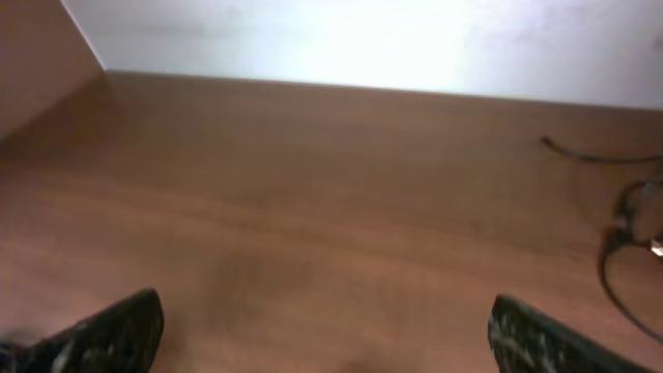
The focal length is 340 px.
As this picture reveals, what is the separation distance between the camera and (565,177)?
1.862 ft

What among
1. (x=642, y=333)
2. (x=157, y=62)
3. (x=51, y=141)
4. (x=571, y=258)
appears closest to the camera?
(x=642, y=333)

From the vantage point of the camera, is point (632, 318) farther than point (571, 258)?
No

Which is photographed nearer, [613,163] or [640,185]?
[640,185]

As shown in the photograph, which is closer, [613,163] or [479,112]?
[613,163]

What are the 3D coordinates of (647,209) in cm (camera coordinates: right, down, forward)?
(48.9, 3.7, 51.0)

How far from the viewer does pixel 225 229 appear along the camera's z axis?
21.91 inches

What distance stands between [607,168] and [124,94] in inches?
43.15

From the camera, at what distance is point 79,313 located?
477mm

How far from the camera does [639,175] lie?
557 mm

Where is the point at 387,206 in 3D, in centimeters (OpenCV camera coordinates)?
(9.9, 3.5, 55.9)

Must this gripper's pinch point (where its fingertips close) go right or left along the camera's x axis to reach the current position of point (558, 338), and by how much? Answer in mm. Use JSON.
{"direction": "right", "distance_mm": 47}

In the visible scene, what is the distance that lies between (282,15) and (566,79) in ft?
2.156

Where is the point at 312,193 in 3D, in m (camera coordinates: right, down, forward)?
(-0.028, 0.014, 0.594)

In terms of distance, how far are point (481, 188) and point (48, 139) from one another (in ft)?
3.122

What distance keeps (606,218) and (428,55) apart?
0.481 meters

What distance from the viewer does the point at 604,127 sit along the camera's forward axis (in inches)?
25.33

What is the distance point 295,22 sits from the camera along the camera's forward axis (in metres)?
0.801

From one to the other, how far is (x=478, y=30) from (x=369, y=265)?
0.559m

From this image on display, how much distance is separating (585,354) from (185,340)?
47.6cm

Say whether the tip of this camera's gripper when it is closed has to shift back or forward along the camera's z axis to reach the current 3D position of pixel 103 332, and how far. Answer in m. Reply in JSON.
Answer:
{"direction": "back", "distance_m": 0.024}

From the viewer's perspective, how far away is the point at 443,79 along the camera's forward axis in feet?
2.640

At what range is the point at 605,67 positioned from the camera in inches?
27.32

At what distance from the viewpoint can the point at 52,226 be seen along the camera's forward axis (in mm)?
595

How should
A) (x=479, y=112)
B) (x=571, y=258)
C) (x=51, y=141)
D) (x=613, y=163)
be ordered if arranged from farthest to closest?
(x=51, y=141) → (x=479, y=112) → (x=613, y=163) → (x=571, y=258)

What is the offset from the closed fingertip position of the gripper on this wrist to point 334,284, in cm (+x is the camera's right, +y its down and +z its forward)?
(0.8, 10.4, 37.8)

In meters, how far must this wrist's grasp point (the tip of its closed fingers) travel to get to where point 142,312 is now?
0.048
